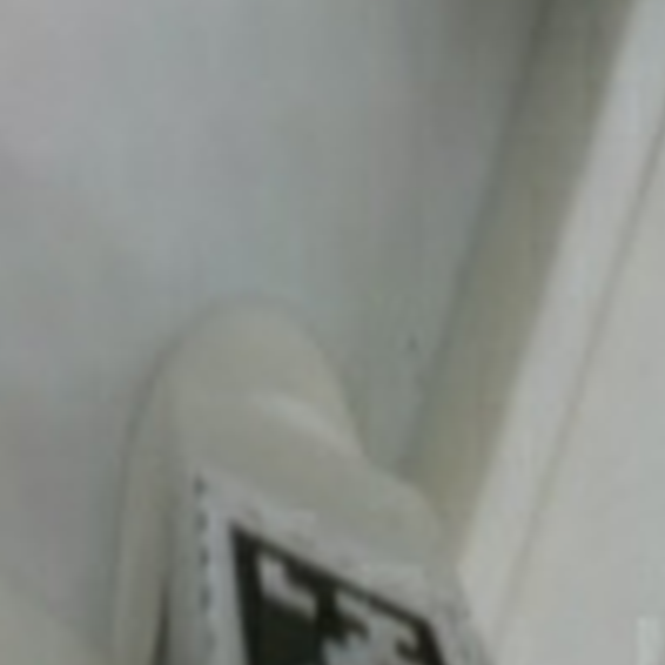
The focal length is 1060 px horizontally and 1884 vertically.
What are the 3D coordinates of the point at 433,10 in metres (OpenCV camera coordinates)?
(0.013, -0.024, 0.143)

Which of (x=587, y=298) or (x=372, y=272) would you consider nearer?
(x=587, y=298)

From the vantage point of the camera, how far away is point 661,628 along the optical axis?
13.1 centimetres

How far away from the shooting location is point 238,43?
13.9 centimetres

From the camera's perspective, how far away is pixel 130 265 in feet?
0.46

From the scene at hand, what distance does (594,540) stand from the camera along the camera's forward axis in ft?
0.42

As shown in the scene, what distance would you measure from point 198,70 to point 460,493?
0.151ft

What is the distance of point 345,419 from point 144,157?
0.111 ft

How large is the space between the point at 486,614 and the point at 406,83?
42mm

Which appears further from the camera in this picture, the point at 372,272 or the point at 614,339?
the point at 372,272

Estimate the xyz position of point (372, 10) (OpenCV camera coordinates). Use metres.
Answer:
(0.005, -0.024, 0.141)

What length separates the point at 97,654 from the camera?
0.15m

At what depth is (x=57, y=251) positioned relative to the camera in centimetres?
13.9

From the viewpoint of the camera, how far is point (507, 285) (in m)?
0.13

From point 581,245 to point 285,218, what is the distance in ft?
0.13

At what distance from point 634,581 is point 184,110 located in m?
0.07

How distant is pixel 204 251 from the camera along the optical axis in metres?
0.14

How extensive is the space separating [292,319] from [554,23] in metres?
0.04

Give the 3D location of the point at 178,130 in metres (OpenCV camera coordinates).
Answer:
(-0.021, -0.015, 0.140)

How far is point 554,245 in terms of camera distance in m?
0.12
